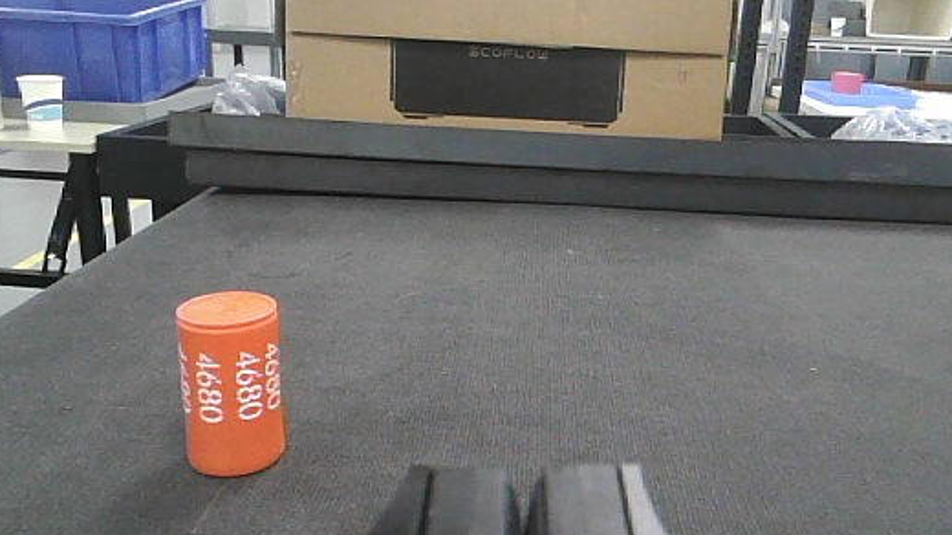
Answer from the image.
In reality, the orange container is 0.042 m wide.
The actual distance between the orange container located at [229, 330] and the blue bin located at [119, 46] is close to 1.173 m.
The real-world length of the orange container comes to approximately 0.084 m.
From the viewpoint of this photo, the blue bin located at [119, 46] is 1.404 m away.
